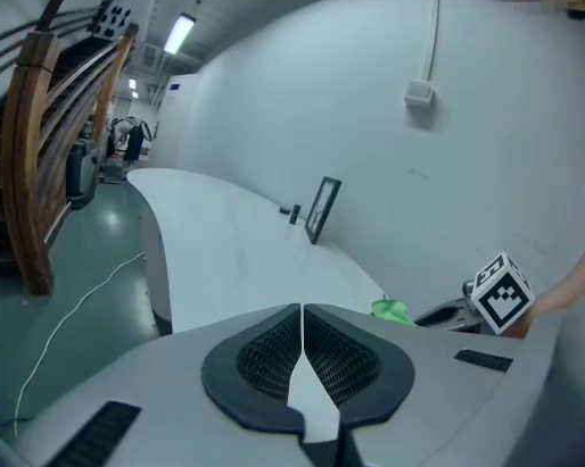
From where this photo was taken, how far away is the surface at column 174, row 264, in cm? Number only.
25.4

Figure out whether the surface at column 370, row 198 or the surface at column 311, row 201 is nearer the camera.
surface at column 370, row 198

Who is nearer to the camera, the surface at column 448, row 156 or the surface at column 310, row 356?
surface at column 310, row 356

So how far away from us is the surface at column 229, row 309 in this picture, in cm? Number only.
22.2

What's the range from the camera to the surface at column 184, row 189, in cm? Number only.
59.6

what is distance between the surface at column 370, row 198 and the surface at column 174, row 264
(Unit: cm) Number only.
57.7

